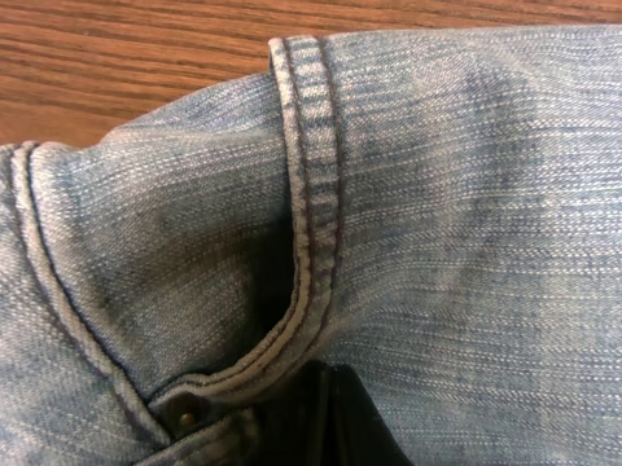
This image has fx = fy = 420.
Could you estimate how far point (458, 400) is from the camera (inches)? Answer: 3.9 inches
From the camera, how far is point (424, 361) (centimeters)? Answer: 10.1 centimeters
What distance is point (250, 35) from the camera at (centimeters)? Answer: 12.0 centimeters
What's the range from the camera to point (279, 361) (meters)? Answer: 0.095 meters
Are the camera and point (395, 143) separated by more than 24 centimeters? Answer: Nope
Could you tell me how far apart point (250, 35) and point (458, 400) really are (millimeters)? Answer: 111 millimeters
